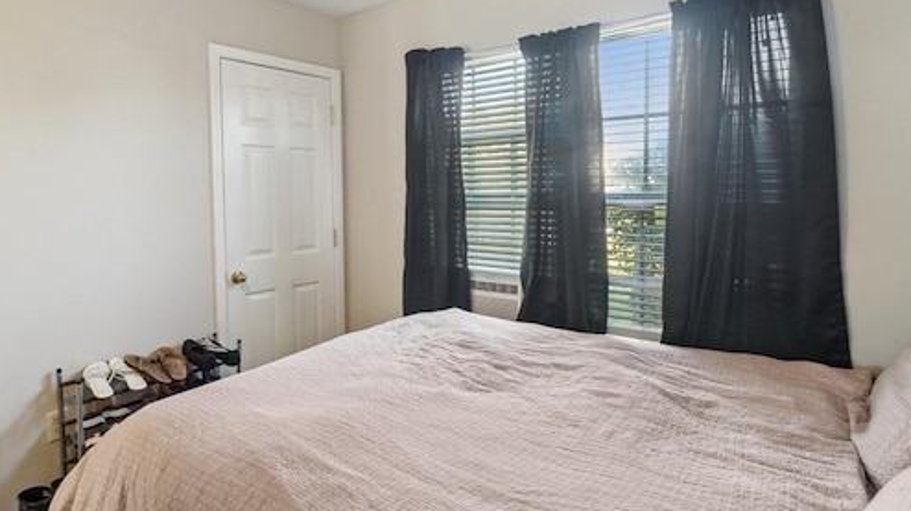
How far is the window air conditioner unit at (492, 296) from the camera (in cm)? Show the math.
Opposite edges: (472, 299), (519, 299)
True size ≈ 25.3 cm
Apparent size = 519 - 472 = 47 px
Focal length ≈ 540 px
Distance from the camera = focal length · true size / apparent size = 540 · 25.3 / 47 = 290.7 cm
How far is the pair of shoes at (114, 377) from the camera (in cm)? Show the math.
Opposite edges: (85, 385), (140, 372)
True size ≈ 24.7 cm
Apparent size = √((140 - 85)² + (385 - 372)²) = 57 px
Distance from the camera = focal length · true size / apparent size = 540 · 24.7 / 57 = 234.0 cm
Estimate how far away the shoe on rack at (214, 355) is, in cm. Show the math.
Opposite edges: (181, 352), (240, 352)
True size ≈ 28.8 cm
Apparent size = 240 - 181 = 59 px
Distance from the camera = focal length · true size / apparent size = 540 · 28.8 / 59 = 263.6 cm
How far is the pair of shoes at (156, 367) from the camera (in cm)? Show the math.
Opposite edges: (126, 364), (184, 354)
True size ≈ 27.2 cm
Apparent size = √((184 - 126)² + (364 - 354)²) = 59 px
Distance from the camera = focal length · true size / apparent size = 540 · 27.2 / 59 = 248.9 cm
